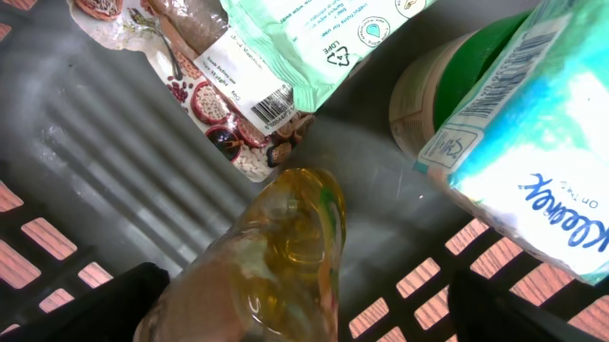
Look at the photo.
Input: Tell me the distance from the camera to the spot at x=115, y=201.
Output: 7.2 inches
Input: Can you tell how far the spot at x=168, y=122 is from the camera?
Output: 6.9 inches
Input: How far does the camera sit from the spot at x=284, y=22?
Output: 4.5 inches
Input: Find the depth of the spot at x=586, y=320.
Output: 4.2 inches
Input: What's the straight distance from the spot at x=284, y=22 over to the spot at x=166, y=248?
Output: 5.8 inches
